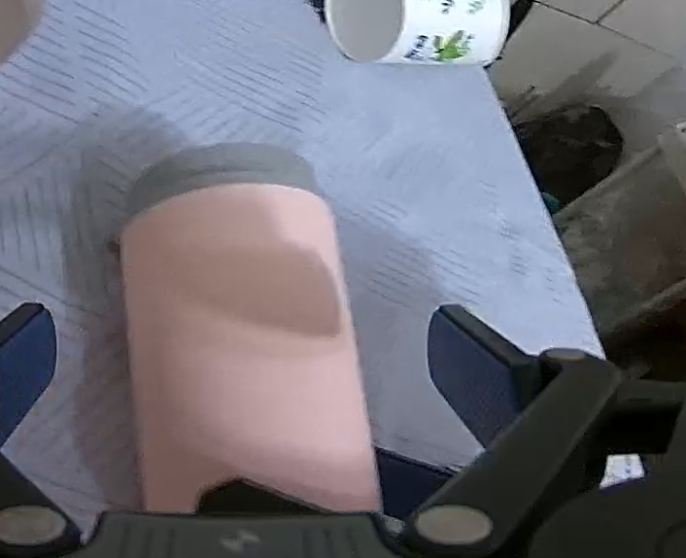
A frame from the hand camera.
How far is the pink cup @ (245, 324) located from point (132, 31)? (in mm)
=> It's about 144 mm.
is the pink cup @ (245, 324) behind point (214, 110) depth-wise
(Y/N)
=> N
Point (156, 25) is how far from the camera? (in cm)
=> The camera is 26.5 cm from point (156, 25).
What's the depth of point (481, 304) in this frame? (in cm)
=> 32.6 cm, roughly.
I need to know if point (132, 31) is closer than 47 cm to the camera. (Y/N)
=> Y
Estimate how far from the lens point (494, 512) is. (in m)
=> That's 0.069 m.
